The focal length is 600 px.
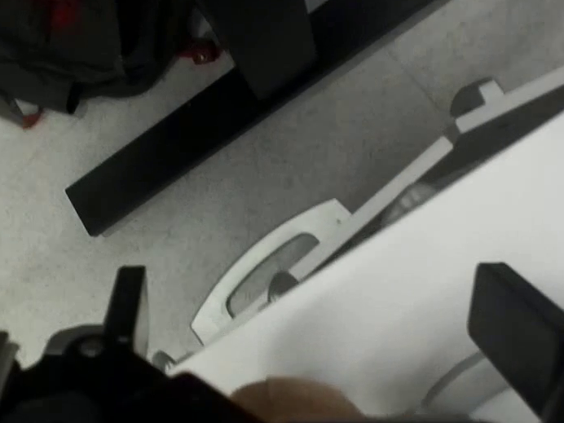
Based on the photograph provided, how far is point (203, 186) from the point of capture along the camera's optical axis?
0.740m

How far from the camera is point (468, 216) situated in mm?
251

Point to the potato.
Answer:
(295,402)

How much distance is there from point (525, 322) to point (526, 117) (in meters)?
0.237

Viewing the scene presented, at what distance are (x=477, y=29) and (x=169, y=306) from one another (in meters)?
0.484

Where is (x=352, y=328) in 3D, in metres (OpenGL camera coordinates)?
(0.029, -0.049, -0.254)

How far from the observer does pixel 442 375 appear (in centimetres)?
24.7

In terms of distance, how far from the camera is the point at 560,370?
13.4 cm

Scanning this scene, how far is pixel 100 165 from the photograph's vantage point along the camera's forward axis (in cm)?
75.1

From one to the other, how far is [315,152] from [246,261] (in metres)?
0.366

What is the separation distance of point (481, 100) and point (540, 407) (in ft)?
0.874

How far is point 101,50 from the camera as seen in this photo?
28.61 inches

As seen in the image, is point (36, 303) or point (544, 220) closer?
point (544, 220)

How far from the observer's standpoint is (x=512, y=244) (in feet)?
0.811

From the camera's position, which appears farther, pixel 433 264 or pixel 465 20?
pixel 465 20

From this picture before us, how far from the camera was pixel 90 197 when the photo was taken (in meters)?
0.741

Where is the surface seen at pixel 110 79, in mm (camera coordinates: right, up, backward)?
(-227, 175, -774)

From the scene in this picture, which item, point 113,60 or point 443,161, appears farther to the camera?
point 113,60
